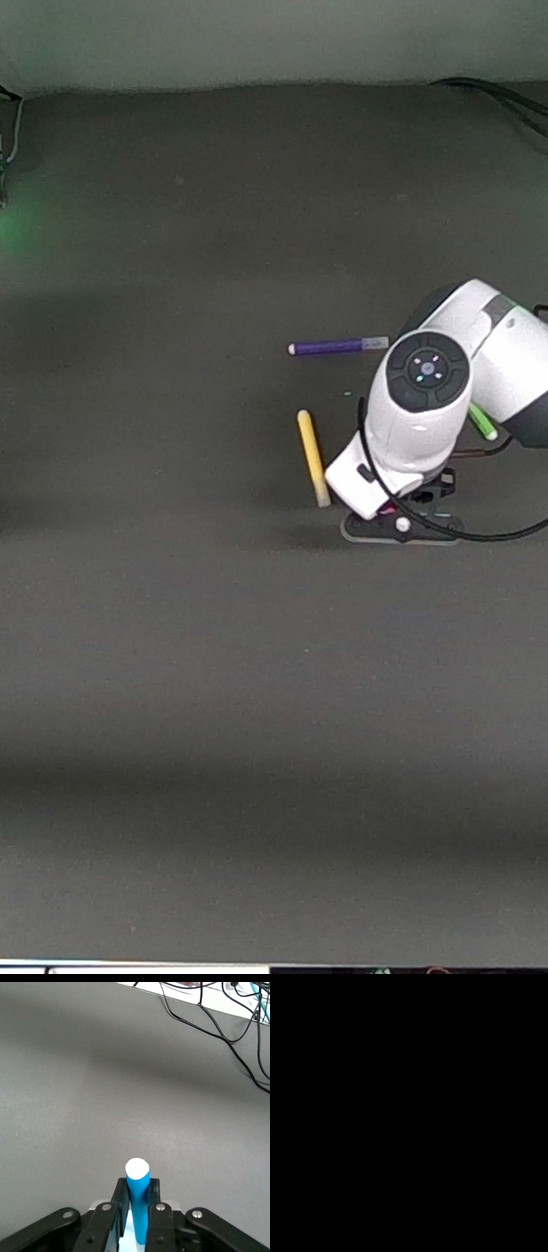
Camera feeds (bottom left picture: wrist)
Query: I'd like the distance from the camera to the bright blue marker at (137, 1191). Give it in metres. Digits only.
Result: 0.142
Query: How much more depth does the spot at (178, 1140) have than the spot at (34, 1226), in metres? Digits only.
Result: 0.253
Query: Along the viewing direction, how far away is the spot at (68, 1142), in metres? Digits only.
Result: 0.342
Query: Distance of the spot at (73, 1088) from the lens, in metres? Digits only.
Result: 0.369
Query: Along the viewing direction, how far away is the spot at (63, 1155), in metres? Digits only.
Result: 0.336
